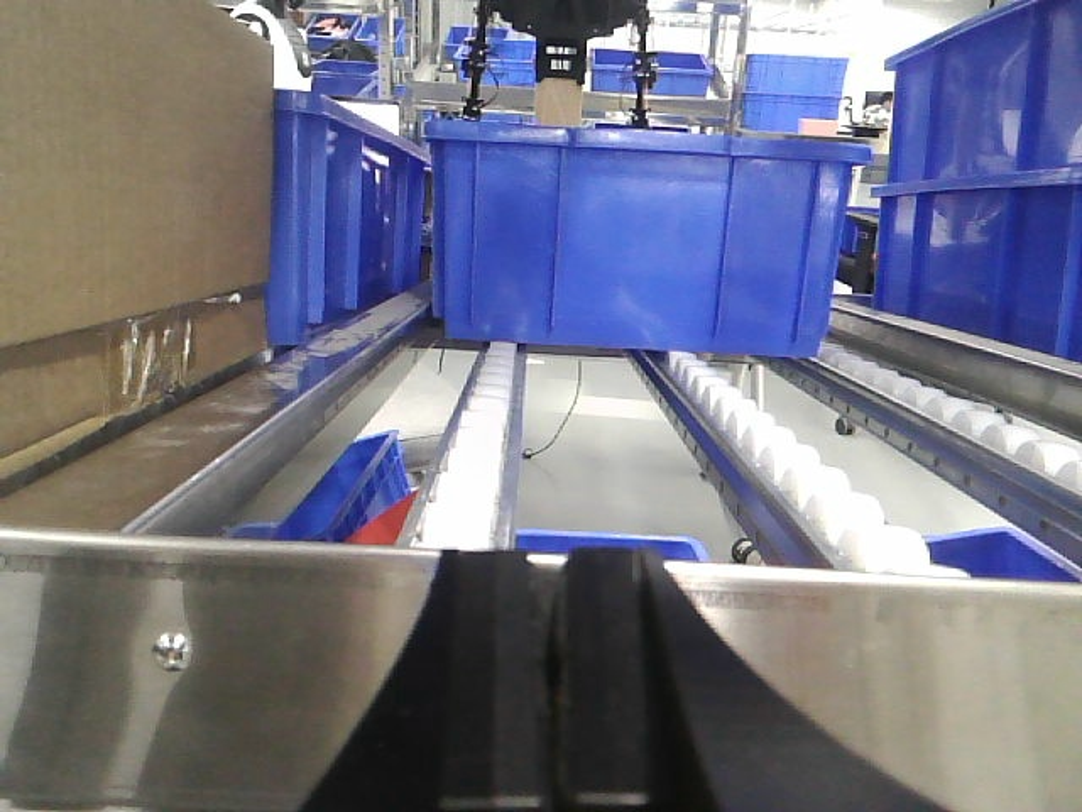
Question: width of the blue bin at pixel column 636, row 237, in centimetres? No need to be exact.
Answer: 17 centimetres

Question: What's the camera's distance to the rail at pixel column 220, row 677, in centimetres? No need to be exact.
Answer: 21 centimetres

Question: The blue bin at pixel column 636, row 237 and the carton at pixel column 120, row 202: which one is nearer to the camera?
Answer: the carton

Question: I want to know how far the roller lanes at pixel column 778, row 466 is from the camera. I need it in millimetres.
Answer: 395 millimetres

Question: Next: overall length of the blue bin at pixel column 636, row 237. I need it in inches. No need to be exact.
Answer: 13 inches

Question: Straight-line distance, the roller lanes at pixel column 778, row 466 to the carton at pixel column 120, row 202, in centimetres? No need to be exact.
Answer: 30 centimetres

